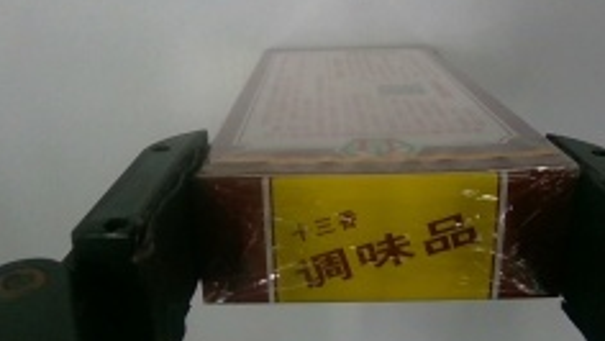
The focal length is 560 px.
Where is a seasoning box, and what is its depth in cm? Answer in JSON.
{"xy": [378, 180], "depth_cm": 7.6}
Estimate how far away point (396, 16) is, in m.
0.192
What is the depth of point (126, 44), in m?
0.196
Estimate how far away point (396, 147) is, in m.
0.086
